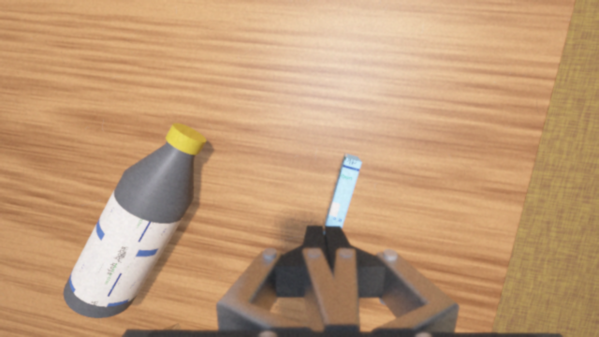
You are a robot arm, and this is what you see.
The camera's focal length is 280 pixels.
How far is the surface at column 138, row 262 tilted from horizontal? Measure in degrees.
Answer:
53°
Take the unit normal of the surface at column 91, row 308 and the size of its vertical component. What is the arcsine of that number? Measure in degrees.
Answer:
67°
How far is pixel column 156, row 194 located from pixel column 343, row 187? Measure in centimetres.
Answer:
15.0 centimetres
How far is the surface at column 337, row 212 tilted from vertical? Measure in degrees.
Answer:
90°
